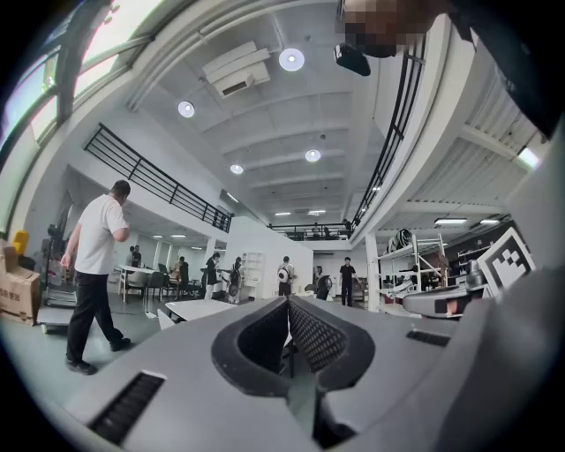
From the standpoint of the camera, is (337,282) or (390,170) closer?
(390,170)

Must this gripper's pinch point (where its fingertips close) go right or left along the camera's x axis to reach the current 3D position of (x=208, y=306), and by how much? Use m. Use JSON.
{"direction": "left", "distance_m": 0.784}

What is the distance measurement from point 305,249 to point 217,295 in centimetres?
359.9

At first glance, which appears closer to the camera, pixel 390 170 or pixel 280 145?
pixel 390 170

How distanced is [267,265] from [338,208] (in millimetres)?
6297

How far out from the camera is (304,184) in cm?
691.1

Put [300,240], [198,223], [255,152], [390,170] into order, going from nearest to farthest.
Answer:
1. [390,170]
2. [198,223]
3. [255,152]
4. [300,240]

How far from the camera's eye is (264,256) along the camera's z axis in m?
4.94

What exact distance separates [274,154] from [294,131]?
1434 mm

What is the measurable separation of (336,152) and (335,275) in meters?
5.45

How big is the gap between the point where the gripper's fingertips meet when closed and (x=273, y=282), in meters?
4.88

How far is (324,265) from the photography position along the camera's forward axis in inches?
236.63

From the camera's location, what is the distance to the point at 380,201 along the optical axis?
2.35 meters

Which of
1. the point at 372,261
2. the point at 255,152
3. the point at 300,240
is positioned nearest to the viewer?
the point at 372,261

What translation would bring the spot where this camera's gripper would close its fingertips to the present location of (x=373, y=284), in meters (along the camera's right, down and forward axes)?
(2.289, 1.419, 2.784)

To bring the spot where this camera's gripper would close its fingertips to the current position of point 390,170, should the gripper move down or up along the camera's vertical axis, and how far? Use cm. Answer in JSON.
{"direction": "up", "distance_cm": 102.5}

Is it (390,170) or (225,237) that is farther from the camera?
(225,237)

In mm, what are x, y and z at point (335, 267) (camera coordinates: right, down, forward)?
(2397, 1888, 5852)

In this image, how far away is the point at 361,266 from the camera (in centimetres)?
566.7

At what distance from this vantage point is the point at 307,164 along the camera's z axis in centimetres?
567.1

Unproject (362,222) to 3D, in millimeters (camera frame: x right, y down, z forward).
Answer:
(2255, -141, 3535)

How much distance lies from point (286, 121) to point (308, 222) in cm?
662.3

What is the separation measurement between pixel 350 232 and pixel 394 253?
3605mm

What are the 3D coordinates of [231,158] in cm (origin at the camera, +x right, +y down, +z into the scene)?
(-245.3, -321.8, 550.3)

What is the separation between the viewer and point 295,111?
138.54 inches

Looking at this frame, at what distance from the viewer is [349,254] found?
5.92m

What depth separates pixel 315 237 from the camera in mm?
6456
